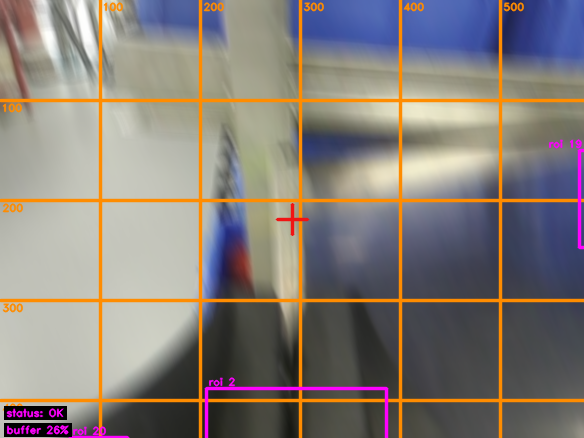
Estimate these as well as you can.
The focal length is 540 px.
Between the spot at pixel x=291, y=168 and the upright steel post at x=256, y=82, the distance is 9.3 cm.
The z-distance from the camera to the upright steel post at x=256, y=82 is 53.5 cm.
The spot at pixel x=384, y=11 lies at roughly 65.5 cm from the camera.
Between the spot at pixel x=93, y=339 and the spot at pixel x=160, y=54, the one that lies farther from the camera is the spot at pixel x=93, y=339.
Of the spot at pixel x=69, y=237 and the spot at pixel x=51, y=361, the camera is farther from the spot at pixel x=69, y=237.
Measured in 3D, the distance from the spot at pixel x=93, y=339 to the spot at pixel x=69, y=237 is 52.1 cm.
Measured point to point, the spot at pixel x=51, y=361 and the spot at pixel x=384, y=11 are 96.5 cm apart.
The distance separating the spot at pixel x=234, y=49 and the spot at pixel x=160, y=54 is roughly 9.4 cm.
